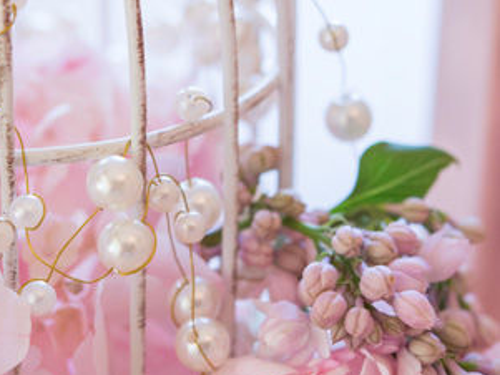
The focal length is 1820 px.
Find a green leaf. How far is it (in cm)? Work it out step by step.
Location: (394, 175)
Edge pixels: (333, 208), (447, 153)
Size in pixels = sqrt((447 - 333)^2 + (208 - 153)^2) = 127 px
Real size: about 2.9 cm
Distance = focal length * real size / size in pixels = 1820 * 2.9 / 127 = 41.6 cm
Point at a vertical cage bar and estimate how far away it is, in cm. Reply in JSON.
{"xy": [5, 58], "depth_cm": 36.5}
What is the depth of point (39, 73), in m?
0.488
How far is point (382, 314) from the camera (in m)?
0.377
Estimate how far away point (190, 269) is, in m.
0.403
